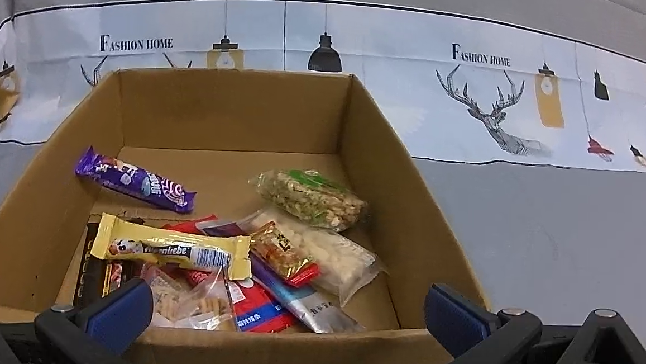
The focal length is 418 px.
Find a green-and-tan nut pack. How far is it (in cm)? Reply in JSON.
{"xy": [313, 201], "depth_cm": 34.4}
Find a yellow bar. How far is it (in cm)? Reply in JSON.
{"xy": [173, 251], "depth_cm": 29.4}
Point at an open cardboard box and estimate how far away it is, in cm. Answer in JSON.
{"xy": [366, 125], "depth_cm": 40.3}
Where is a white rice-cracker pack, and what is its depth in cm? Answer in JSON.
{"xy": [338, 260], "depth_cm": 31.3}
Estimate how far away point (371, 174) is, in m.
0.39
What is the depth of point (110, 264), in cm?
29.2
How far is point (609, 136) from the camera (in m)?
0.68
